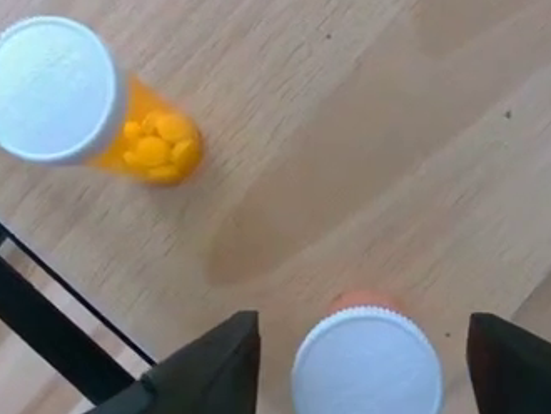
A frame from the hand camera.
Give the distance from the end effector fingertips to the white cap seen at (368, 364). Give it in millimeters.

16 millimetres.

